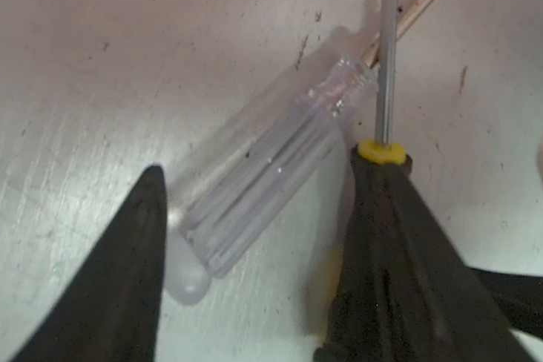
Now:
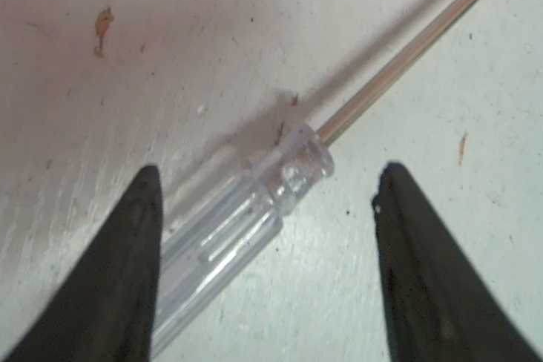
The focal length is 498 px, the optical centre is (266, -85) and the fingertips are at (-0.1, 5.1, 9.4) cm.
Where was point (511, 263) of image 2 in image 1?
[500, 190]
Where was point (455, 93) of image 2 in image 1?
[458, 29]
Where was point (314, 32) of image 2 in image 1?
out of view
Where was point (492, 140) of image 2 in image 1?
[489, 75]
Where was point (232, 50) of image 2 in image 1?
out of view
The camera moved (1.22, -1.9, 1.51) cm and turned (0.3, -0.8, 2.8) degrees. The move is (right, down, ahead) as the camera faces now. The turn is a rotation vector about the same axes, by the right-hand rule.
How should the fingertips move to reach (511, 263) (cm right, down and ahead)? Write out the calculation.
Same point in image 1: (500, 190)
Lens distortion: small
With the camera's turn undone = (500, 190) rotated by (-0.3, 0.8, -2.8) degrees = (523, 183)
Shift in y = 183 - 263 = -80 px
Pixels from centre = 183 - (-85) = 268 px
Depth = (focal length * move down - pixels from centre * move ahead) / shift = (498 * (-1.9) - 268 * 1.51) / (-80) = (-946.2 - 404.68) / (-80) = -1350.88 / (-80) = 16.9 cm
Right of the camera: about 8.3 cm
Down from the camera: about 11.1 cm
From the fingertips = (right, down, depth) - fingertips = (8.3, 11.1, 16.9) - (-0.1, 5.1, 9.4) = (8.4, 6.0, 7.5) cm
Between the fingers? no
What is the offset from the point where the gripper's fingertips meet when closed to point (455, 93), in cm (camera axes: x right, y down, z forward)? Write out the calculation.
Same point in image 1: (458, 29)
Lens distortion: small
With the camera's turn undone = (458, 29) rotated by (-0.3, 0.8, -2.8) degrees = (472, 23)
Shift in y = 23 - 93 = -70 px
Pixels from centre = 23 - (-85) = 108 px
Depth = (focal length * move down - pixels from centre * move ahead) / shift = (498 * (-1.9) - 108 * 1.51) / (-70) = (-946.2 - 163.08) / (-70) = -1109.28 / (-70) = 15.8 cm
Right of the camera: about 6.0 cm
Down from the camera: about 5.3 cm
From the fingertips = (right, down, depth) - fingertips = (6.0, 5.3, 15.8) - (-0.1, 5.1, 9.4) = (6.1, 0.2, 6.4) cm
Between the fingers? no
